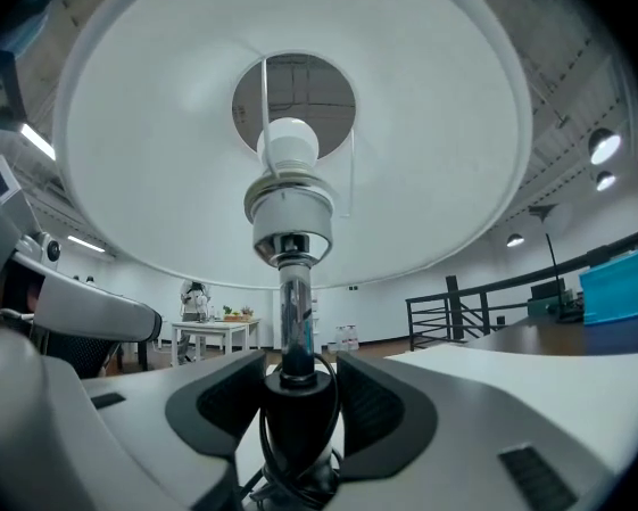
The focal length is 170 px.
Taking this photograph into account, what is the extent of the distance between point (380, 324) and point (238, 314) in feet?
9.758

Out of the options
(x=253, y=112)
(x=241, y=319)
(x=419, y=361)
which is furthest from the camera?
(x=241, y=319)

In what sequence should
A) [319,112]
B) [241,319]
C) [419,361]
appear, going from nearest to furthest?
[419,361]
[319,112]
[241,319]

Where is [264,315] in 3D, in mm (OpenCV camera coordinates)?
(-1146, 1275, 3360)

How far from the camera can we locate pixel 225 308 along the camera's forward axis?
9.688 ft

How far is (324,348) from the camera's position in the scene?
316.6 cm

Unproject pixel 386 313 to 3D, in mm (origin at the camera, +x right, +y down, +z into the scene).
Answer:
(1503, 1270, 3568)

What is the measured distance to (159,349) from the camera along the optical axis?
219.4 cm

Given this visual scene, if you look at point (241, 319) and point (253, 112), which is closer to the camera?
point (253, 112)

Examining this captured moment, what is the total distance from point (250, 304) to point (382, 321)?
2898 millimetres

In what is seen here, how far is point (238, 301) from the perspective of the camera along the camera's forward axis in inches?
132.31

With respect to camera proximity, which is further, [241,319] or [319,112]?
[241,319]

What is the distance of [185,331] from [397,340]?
3838 mm

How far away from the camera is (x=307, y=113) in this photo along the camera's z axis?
155.9cm

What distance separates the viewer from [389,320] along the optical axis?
353.0 cm

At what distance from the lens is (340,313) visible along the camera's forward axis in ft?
11.437

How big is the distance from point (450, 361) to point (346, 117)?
223.2 centimetres

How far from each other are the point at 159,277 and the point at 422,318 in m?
6.213

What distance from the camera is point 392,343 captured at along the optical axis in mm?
3205

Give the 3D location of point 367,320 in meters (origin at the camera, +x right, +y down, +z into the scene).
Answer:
(1.070, 1.387, 3.492)

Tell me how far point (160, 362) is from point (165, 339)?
147.4 centimetres

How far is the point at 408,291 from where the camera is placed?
374.8 cm
